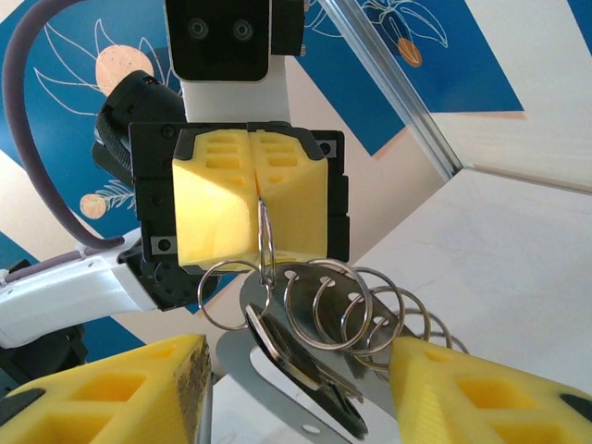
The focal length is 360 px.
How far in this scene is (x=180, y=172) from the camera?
4.25 inches

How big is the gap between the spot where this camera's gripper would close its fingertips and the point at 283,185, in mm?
45

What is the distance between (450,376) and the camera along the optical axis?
2.76 inches

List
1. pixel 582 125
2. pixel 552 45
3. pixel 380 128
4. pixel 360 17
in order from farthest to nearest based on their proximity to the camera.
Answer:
pixel 380 128 > pixel 360 17 > pixel 582 125 > pixel 552 45

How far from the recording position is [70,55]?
63.8cm

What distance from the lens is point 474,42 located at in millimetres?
489

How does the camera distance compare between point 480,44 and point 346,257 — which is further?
point 480,44

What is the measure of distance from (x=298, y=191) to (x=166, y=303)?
219 millimetres

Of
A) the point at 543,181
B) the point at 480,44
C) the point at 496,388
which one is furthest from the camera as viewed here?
the point at 543,181

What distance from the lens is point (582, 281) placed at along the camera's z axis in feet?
1.34

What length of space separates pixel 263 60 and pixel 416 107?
2.189 ft

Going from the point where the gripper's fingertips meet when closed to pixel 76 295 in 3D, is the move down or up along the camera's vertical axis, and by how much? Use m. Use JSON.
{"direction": "down", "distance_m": 0.028}

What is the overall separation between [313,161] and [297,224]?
0.084ft

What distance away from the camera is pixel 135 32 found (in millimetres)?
647

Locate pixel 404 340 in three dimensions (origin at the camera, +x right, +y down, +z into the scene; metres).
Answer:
(0.026, 0.028, 0.086)

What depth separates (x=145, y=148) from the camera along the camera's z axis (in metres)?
0.16

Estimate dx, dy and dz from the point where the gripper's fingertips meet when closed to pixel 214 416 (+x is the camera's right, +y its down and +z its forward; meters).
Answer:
(-0.156, 0.342, 0.602)

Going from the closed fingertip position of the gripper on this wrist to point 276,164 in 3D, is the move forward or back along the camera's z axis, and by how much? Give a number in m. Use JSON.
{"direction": "forward", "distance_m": 0.026}

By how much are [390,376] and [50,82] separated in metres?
0.77

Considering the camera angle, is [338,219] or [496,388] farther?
[338,219]

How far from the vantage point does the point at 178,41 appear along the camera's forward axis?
0.482ft

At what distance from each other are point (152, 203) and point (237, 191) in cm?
8.5

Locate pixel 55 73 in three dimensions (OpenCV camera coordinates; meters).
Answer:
(-0.426, -0.265, 0.641)

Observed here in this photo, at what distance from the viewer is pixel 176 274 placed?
264 mm

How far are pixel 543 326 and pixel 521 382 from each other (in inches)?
16.41

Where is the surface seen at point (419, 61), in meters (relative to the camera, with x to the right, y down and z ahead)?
(0.221, -0.283, 0.637)

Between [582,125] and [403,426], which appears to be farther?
[582,125]
